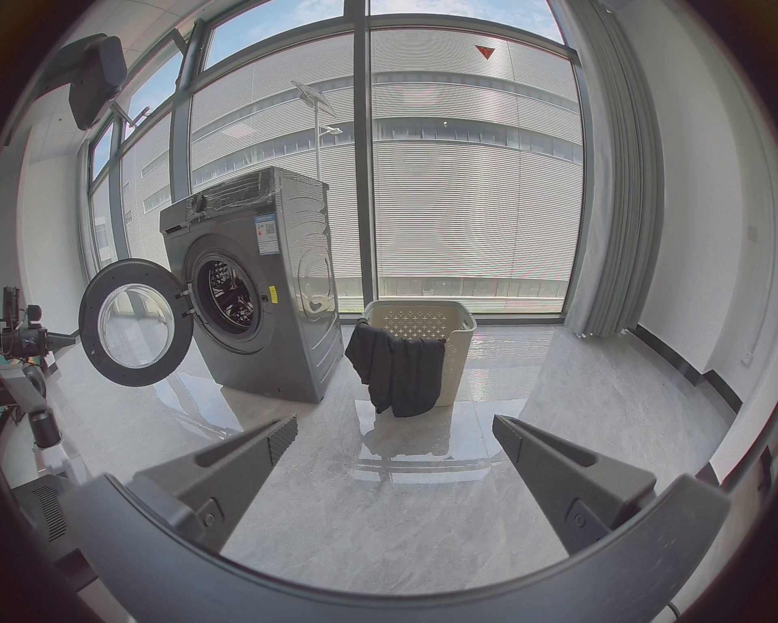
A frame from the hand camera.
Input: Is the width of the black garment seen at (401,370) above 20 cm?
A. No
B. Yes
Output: B
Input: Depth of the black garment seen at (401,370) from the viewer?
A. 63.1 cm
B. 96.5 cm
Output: A
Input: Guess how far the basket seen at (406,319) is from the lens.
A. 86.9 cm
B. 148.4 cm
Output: A
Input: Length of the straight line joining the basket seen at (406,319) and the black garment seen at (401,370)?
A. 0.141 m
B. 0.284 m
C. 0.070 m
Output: B
